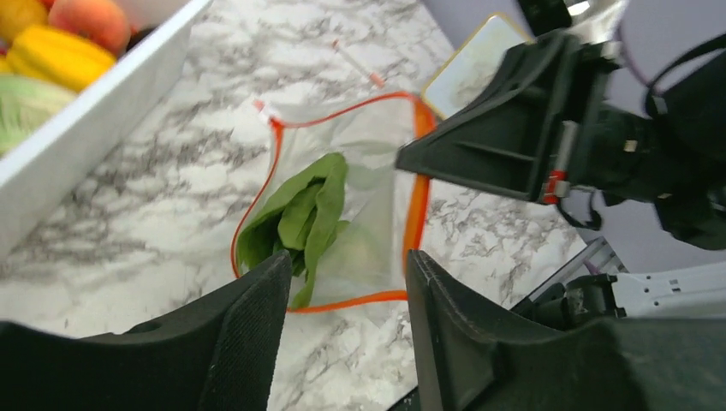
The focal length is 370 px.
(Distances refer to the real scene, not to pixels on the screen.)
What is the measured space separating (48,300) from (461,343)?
1.421 ft

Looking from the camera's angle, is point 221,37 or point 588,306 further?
point 221,37

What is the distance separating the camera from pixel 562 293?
2.169 ft

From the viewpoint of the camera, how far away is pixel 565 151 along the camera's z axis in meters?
0.21

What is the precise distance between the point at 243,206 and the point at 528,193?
364mm

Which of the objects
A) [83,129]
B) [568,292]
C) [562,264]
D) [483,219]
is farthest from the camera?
[562,264]

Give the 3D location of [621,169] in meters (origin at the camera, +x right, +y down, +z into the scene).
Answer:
(0.169, -0.026, 0.242)

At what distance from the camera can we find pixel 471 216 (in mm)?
657

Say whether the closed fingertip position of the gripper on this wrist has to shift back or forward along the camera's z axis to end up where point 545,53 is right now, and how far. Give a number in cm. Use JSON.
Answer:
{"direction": "forward", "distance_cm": 6.4}

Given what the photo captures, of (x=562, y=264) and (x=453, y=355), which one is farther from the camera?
(x=562, y=264)

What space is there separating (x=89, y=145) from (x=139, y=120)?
4.75 inches

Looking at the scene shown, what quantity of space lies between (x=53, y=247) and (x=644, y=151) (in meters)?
0.52

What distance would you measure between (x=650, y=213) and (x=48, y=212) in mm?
946

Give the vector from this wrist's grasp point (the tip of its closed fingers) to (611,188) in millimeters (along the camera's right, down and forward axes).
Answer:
(180, -33, 110)

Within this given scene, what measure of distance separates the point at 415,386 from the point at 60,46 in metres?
0.56

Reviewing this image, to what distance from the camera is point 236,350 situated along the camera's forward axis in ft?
0.26

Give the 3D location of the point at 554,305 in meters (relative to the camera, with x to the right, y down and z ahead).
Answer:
(0.291, 0.147, 0.571)

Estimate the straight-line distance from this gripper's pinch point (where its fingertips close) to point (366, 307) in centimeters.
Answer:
36.2

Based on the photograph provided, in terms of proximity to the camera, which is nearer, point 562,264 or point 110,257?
point 110,257

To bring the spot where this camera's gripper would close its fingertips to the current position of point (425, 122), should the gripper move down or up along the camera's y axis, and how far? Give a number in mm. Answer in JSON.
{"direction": "up", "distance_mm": 72}

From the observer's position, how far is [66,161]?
330 millimetres

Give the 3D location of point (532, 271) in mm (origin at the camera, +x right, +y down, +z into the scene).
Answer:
(298, 109, 664)

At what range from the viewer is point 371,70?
707 mm

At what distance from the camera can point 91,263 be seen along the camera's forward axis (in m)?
0.38

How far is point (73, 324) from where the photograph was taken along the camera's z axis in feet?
1.15

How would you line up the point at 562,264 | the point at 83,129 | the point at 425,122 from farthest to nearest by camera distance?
the point at 562,264 → the point at 83,129 → the point at 425,122

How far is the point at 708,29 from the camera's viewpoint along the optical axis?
580 mm
